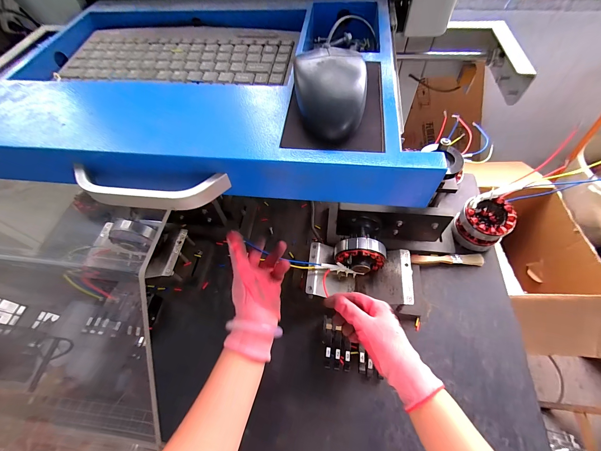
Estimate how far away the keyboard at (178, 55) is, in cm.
32.6
